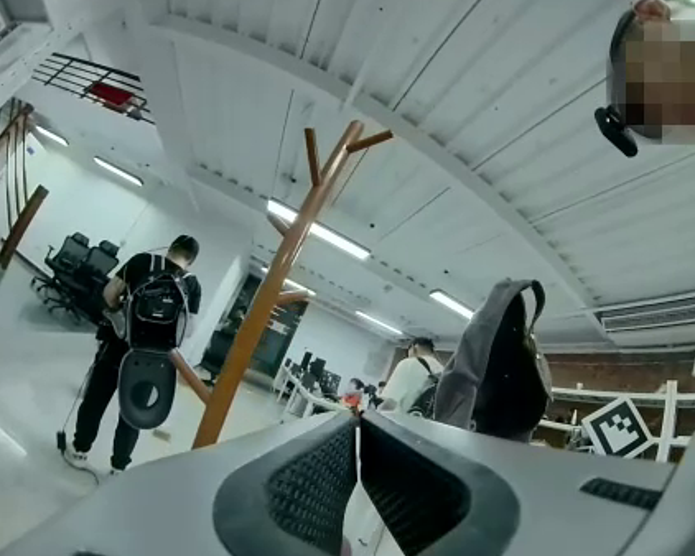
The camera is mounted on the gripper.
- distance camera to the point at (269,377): 4.94 m.
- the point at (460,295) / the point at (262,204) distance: 3.11 m.
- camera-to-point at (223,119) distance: 2.12 m.
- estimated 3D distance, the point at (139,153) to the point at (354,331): 5.06 m.
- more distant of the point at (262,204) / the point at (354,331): The point at (354,331).
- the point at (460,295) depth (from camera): 3.52 m.
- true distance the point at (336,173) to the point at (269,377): 5.31 m.
